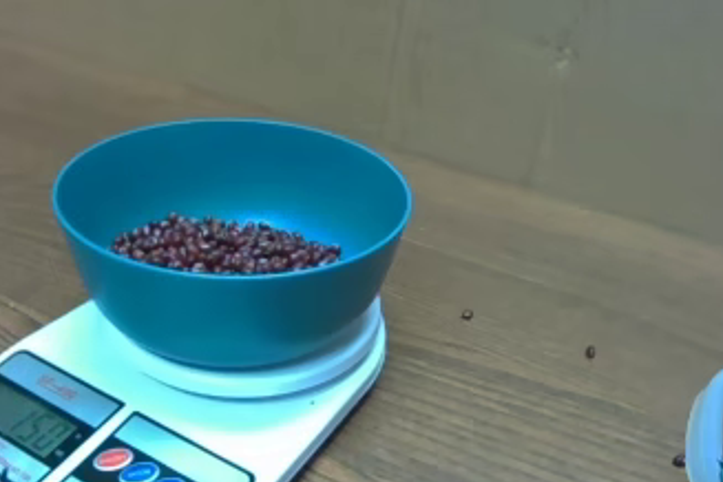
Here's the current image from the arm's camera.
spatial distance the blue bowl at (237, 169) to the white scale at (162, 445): 175 mm
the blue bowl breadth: 135 mm
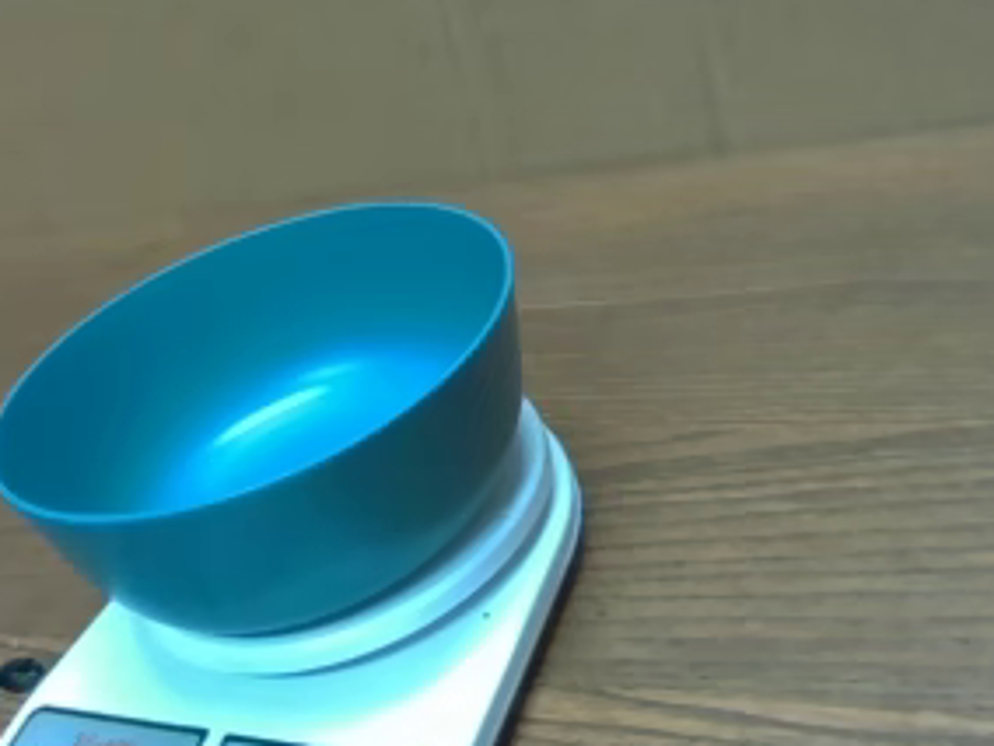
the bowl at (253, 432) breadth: 135 mm
